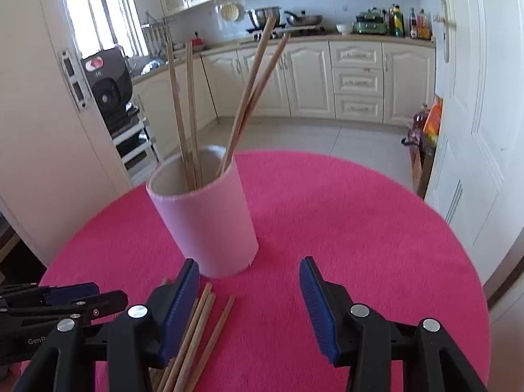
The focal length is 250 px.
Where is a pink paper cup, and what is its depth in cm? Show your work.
Pixel: (207, 221)
Endpoints: (167, 227), (246, 201)
Size in the image = sqrt((246 - 167)^2 + (227 - 201)^2) = 83 px
True size: about 7.5 cm
Depth = focal length * true size / size in the image = 250 * 7.5 / 83 = 22.6 cm
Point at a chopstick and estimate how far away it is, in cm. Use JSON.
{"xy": [241, 112], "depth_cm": 19.3}
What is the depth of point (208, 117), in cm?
246.1
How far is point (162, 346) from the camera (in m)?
0.066
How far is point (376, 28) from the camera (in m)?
1.410
